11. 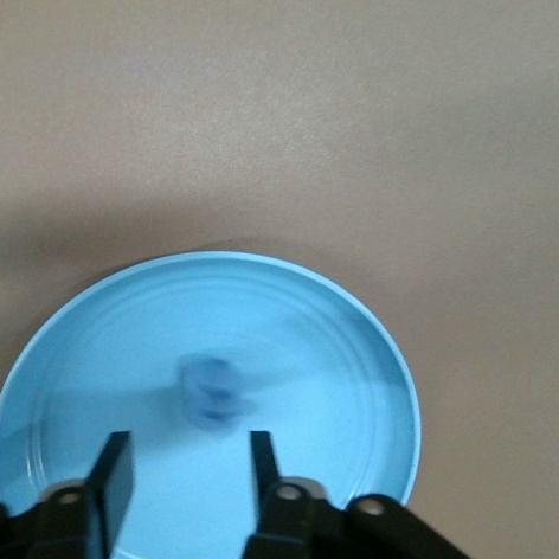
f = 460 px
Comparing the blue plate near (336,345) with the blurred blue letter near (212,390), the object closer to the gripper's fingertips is the blurred blue letter.
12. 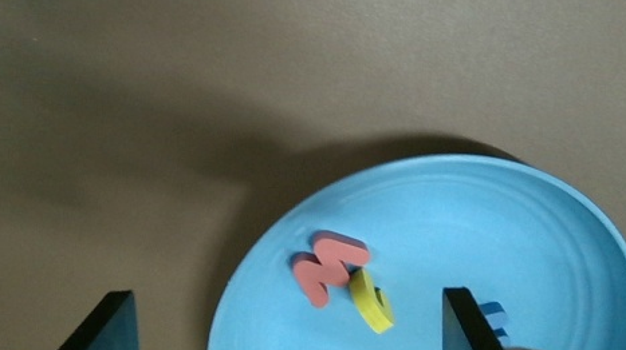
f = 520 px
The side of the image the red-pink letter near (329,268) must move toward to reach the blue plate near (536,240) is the right.
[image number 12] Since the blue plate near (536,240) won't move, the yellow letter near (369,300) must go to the right in the image to meet it.
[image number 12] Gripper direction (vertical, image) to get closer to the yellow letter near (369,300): down.
